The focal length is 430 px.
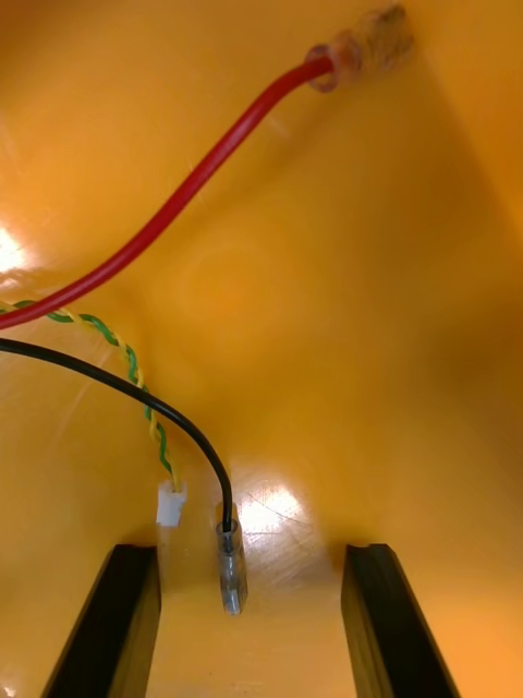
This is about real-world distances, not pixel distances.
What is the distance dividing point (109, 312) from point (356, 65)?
5.7 cm

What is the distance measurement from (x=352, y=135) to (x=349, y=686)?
5.86 inches

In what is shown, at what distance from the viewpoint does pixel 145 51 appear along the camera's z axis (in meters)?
0.063

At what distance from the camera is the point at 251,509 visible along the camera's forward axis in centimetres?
9.8

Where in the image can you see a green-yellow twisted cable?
[109,333]

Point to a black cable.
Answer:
(229, 573)

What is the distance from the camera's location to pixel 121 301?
0.253 ft

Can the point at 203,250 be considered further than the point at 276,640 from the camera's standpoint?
No

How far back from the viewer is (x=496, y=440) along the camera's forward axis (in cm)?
9.5

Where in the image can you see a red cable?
(208, 176)

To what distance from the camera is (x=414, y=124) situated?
6.9 cm

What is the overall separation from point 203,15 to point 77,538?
0.341 ft

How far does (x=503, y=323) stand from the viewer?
8.4cm

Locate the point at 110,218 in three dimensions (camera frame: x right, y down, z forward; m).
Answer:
(-0.024, -0.022, 0.071)

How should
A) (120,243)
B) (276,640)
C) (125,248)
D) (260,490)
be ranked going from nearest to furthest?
(125,248), (120,243), (260,490), (276,640)

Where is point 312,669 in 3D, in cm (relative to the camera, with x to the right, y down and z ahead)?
(1.7, 9.3, 12.3)

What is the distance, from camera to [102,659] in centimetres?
7.3

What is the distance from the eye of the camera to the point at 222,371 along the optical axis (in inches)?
3.30

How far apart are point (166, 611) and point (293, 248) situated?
0.315 ft

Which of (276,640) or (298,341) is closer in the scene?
(298,341)
